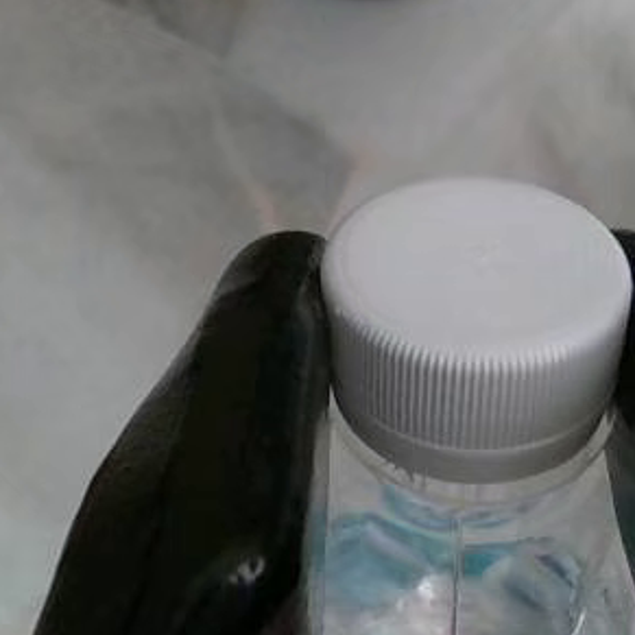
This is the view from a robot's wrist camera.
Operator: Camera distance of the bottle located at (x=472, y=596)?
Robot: ~9.7 centimeters
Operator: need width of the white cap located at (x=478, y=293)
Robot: ~2.6 centimeters
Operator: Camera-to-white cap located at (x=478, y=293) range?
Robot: ~8.1 centimeters
